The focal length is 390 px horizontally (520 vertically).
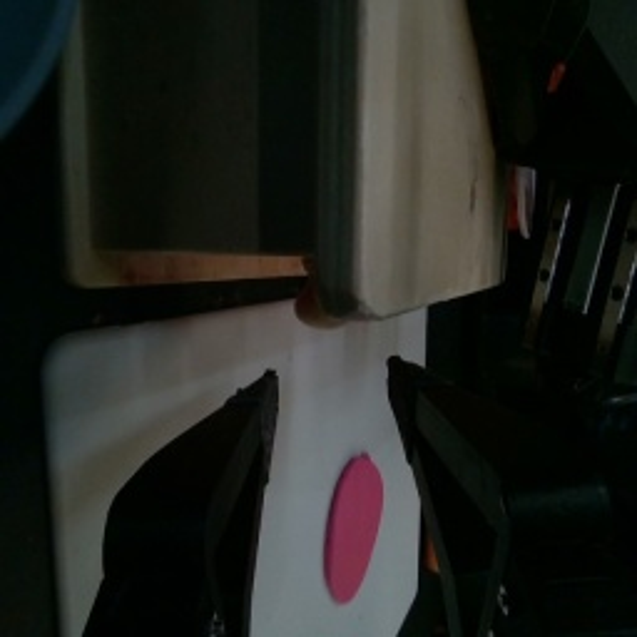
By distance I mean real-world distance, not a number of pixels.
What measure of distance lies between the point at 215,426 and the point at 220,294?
0.275 ft

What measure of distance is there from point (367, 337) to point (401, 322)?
0.202 ft

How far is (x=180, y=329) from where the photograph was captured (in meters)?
0.160

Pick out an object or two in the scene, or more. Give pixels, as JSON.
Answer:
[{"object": "wooden box", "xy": [411, 150]}]

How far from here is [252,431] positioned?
0.105 meters

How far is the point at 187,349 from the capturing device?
16.3 cm

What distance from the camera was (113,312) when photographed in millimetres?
140

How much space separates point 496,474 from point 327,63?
0.069m

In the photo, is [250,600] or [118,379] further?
[118,379]

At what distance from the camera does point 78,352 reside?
0.129 metres

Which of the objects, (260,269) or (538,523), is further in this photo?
(260,269)

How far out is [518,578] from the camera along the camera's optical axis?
0.222 feet

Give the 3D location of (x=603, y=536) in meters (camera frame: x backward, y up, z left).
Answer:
(-0.072, -0.030, -0.053)

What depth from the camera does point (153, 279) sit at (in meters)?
0.147

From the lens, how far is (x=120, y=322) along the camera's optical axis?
14.1 centimetres

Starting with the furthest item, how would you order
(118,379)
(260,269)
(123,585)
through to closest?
1. (260,269)
2. (118,379)
3. (123,585)

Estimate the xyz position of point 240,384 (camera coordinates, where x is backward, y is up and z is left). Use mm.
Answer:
(-188, -24, 38)
